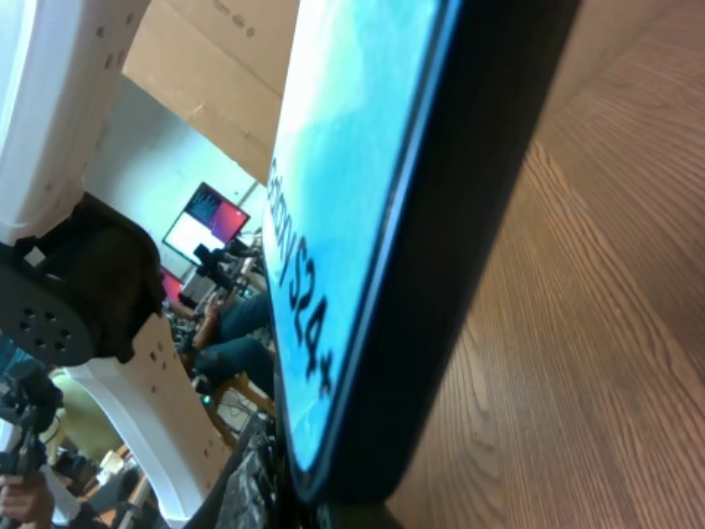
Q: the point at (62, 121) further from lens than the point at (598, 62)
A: No
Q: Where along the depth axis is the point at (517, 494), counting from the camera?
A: ~37.3 centimeters
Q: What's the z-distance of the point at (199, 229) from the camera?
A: ~276.1 centimeters
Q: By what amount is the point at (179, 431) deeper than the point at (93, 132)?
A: ~10.5 centimeters
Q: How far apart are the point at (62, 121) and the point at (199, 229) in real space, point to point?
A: ~266.1 centimeters
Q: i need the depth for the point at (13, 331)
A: ~27.2 centimeters
